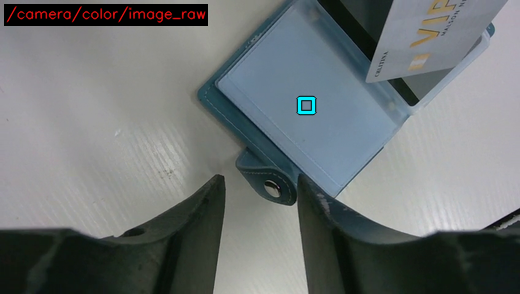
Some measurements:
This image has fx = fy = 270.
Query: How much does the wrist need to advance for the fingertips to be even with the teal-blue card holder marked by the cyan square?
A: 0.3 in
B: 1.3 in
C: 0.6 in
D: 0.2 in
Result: B: 1.3 in
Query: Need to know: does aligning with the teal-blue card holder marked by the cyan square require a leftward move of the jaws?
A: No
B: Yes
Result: A: No
